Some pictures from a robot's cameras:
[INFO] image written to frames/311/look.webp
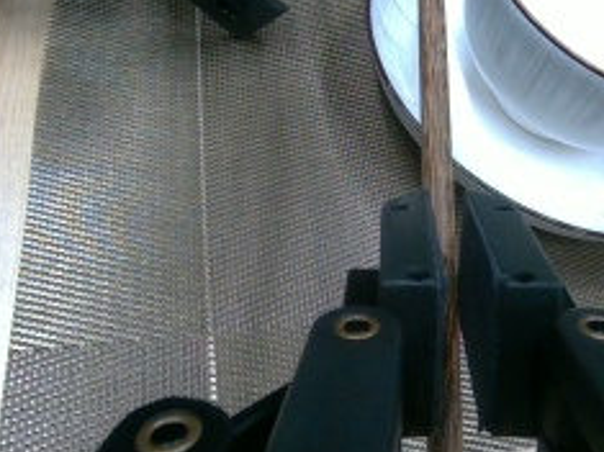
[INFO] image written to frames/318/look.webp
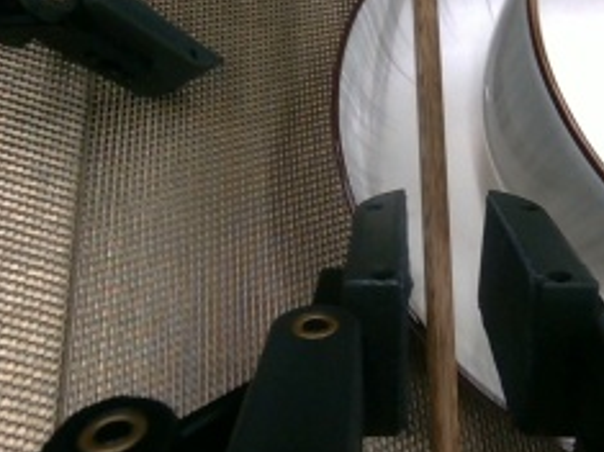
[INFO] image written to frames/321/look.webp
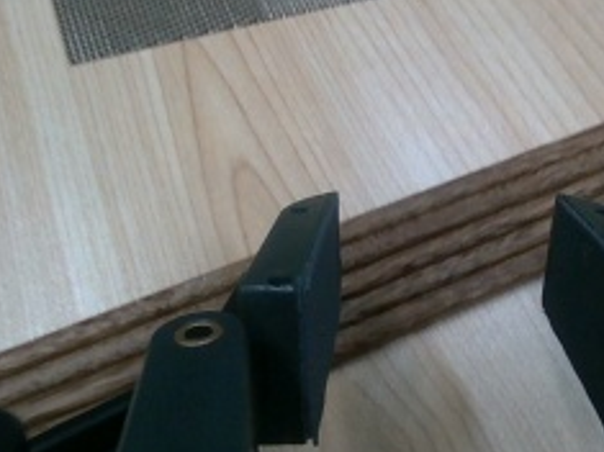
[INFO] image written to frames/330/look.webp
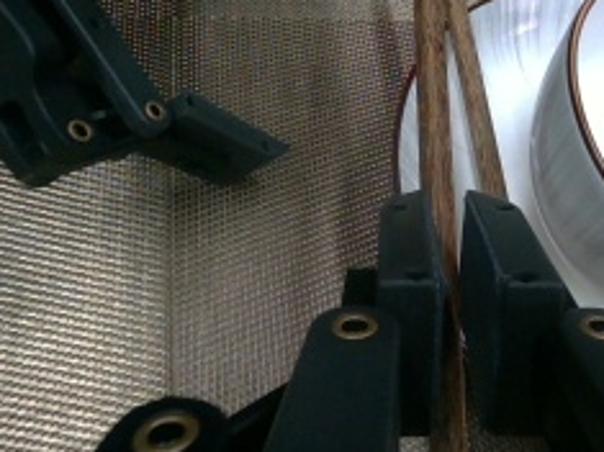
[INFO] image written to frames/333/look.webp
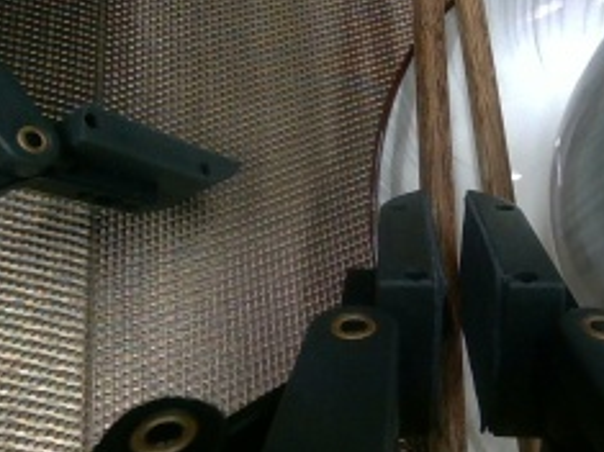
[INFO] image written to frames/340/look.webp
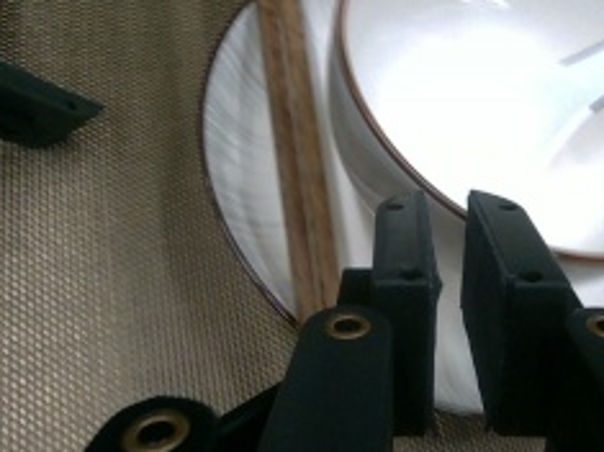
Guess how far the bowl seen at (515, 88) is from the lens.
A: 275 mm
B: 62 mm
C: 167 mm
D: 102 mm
C
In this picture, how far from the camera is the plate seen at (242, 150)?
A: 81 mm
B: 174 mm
B
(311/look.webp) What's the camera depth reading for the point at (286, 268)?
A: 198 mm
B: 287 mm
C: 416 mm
A
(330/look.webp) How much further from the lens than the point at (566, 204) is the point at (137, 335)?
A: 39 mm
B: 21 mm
A
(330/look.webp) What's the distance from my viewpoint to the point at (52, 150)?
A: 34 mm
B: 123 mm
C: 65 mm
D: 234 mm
B
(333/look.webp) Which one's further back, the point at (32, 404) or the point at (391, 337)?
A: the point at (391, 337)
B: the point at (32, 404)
B
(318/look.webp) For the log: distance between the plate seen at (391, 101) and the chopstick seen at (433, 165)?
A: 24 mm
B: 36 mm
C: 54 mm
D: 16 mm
C
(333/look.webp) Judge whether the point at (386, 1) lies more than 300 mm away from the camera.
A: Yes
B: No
B
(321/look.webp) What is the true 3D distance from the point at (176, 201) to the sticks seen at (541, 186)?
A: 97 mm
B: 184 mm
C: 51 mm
A
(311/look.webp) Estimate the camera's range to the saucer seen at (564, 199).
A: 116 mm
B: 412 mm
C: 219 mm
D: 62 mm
C
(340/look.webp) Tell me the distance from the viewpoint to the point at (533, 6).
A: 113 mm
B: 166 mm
B
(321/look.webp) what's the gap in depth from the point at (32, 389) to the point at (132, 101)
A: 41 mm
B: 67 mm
A
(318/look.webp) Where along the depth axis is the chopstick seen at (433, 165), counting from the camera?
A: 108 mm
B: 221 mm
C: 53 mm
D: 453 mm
A
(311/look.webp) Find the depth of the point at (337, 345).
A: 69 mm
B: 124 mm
A
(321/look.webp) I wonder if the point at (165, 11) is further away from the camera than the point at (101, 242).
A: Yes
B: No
A
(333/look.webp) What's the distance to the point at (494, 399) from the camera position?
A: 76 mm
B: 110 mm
A
